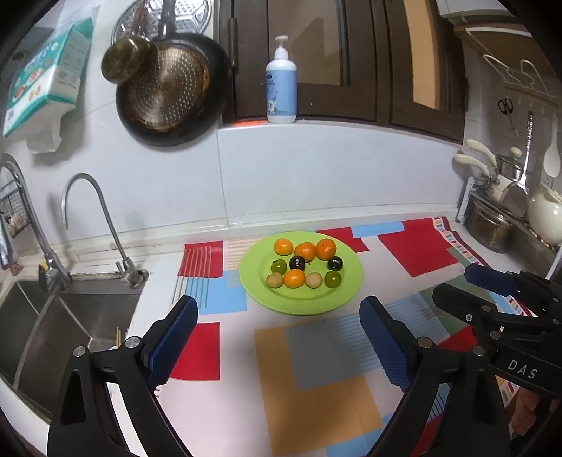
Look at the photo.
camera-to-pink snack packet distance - no pink snack packet in view
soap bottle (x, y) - (x=281, y=84)
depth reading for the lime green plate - 316 millimeters
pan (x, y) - (x=172, y=91)
